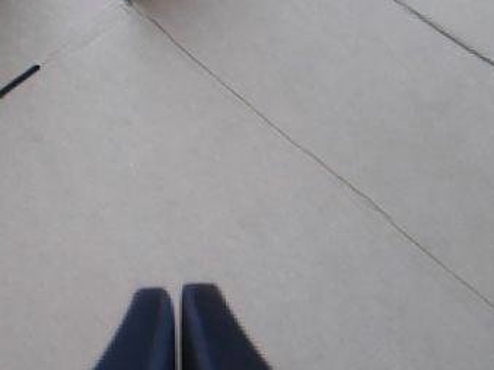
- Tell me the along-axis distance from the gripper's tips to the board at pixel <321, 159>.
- Moving straight along its axis, the tool tip reaches the level of the board at pixel <321, 159> after 21.7 cm.
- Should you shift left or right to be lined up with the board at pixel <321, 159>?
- With respect to the fingers, the board at pixel <321, 159> is located on the right.
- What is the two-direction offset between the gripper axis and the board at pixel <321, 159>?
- To center the board at pixel <321, 159> on the tool axis, the gripper moves 7.3 cm to the right and 5.3 cm down.
